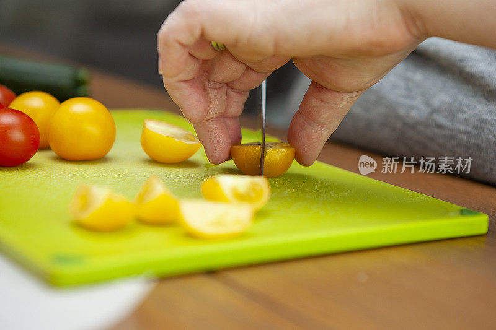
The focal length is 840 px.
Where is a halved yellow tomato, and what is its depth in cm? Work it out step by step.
Pixel: (271, 160)
Edge pixels: (230, 155), (294, 158)
Apparent size = √((294 - 230)² + (158 - 155)²) = 64 px
Real size ≈ 3.3 cm
Distance = focal length × real size / apparent size = 840 × 3.3 / 64 = 43.3 cm
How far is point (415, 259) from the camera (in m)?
0.35
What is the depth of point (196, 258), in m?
0.32
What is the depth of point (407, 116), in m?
0.52
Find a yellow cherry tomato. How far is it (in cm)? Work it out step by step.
Pixel: (81, 130)
Edge pixels: (48, 134), (115, 125)
Apparent size = √((115 - 48)² + (134 - 125)²) = 68 px
Real size ≈ 3.6 cm
Distance = focal length × real size / apparent size = 840 × 3.6 / 68 = 44.5 cm
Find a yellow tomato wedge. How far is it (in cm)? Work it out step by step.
Pixel: (214, 218)
Edge pixels: (180, 216), (252, 221)
Apparent size = √((252 - 180)² + (221 - 216)²) = 72 px
Real size ≈ 2.9 cm
Distance = focal length × real size / apparent size = 840 × 2.9 / 72 = 33.8 cm
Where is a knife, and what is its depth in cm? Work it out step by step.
Pixel: (263, 127)
Edge pixels: (262, 175), (265, 80)
Apparent size = √((265 - 262)² + (175 - 80)²) = 95 px
Real size ≈ 4.8 cm
Distance = focal length × real size / apparent size = 840 × 4.8 / 95 = 42.4 cm
